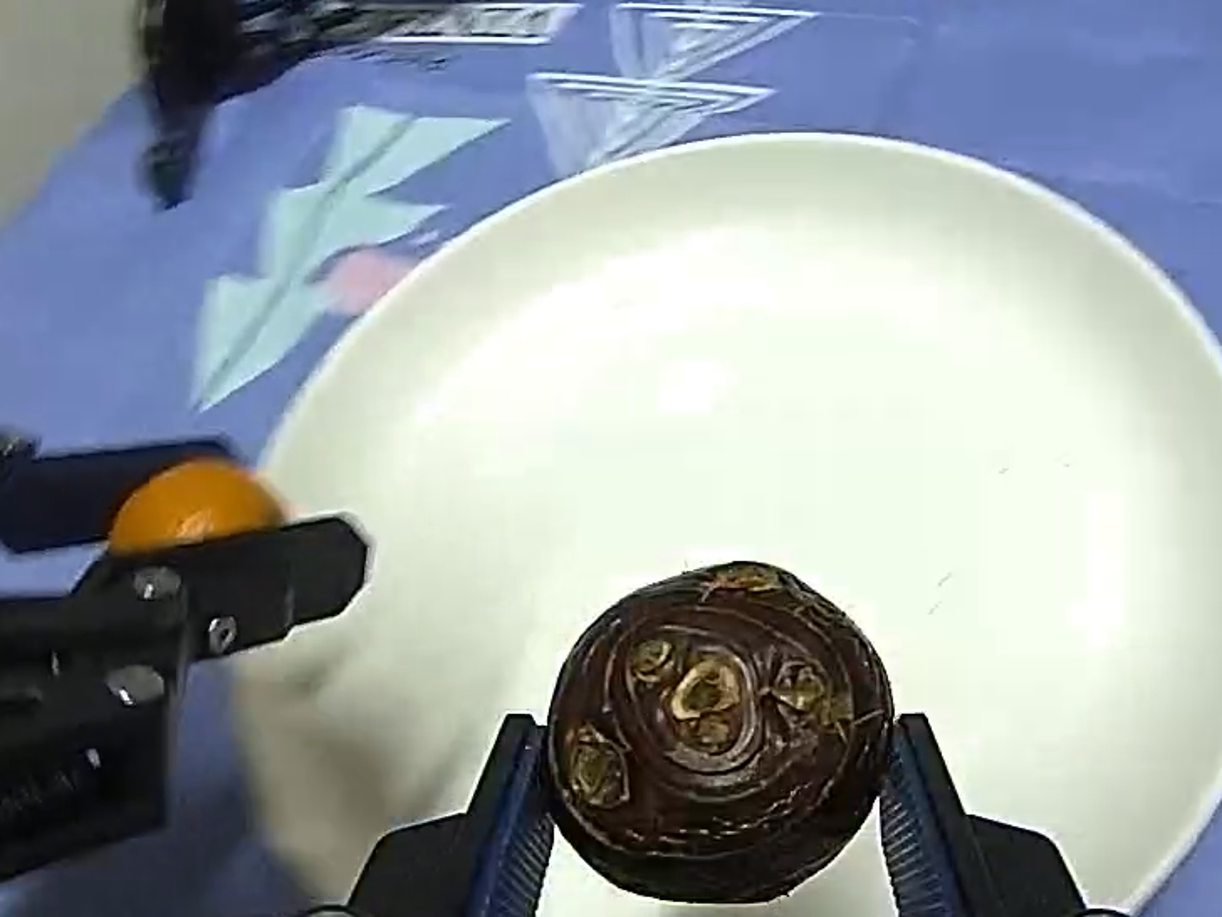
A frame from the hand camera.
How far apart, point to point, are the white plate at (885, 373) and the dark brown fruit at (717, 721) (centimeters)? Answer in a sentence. In the real scene, the white plate at (885, 373) and the dark brown fruit at (717, 721) are separated by 18.6 cm, point to point.
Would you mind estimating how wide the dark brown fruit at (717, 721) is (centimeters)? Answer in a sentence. Width-wise, the dark brown fruit at (717, 721) comes in at 3.8 cm.
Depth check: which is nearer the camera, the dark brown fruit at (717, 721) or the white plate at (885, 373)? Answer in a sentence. Between the dark brown fruit at (717, 721) and the white plate at (885, 373), the one that comes first in depth is the dark brown fruit.
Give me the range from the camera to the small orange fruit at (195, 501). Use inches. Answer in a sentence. The distance between the lens and the small orange fruit at (195, 501) is 6.4 in.
